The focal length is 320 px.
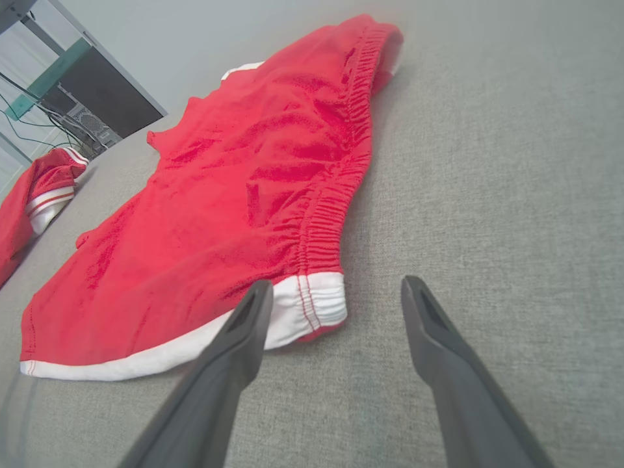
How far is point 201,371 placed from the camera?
0.071 m

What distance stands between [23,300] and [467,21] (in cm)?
50.1

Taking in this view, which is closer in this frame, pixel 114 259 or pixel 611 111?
pixel 611 111

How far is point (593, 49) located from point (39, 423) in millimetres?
426

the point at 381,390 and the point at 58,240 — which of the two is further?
the point at 58,240

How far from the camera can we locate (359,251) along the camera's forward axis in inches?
6.01

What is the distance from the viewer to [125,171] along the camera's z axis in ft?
1.364

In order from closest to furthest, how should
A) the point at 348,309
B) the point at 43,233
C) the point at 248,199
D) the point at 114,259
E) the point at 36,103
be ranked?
1. the point at 348,309
2. the point at 248,199
3. the point at 114,259
4. the point at 43,233
5. the point at 36,103

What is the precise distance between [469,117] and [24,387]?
39.2 cm

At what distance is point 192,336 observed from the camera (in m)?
0.153

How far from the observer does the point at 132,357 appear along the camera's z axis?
176mm

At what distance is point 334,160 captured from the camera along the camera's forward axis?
18.7cm

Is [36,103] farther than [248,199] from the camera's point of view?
Yes

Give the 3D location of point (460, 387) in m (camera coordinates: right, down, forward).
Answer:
(0.032, 0.033, 0.064)

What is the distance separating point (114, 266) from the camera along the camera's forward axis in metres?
0.258

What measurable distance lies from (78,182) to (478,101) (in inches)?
22.73

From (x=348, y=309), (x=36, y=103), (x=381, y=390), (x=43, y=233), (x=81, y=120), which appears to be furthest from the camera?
(x=81, y=120)

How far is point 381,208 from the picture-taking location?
16.1cm

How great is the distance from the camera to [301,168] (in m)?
0.177

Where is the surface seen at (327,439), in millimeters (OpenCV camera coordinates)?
(6, 80, 118)

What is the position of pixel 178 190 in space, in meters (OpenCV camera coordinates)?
(-0.105, -0.033, 0.263)

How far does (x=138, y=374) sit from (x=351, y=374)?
0.123 m

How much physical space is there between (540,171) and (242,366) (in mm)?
138
